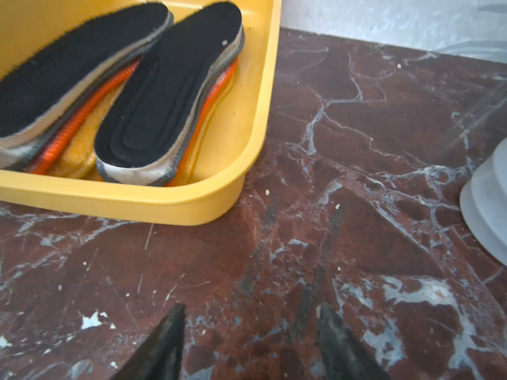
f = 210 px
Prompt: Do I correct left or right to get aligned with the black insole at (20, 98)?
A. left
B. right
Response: A.

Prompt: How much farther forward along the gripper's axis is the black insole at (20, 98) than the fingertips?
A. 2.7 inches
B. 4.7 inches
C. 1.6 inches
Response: B.

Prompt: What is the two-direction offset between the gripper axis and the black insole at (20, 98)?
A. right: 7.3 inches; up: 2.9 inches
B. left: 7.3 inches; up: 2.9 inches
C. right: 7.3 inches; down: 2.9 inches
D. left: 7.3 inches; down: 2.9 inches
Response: B.

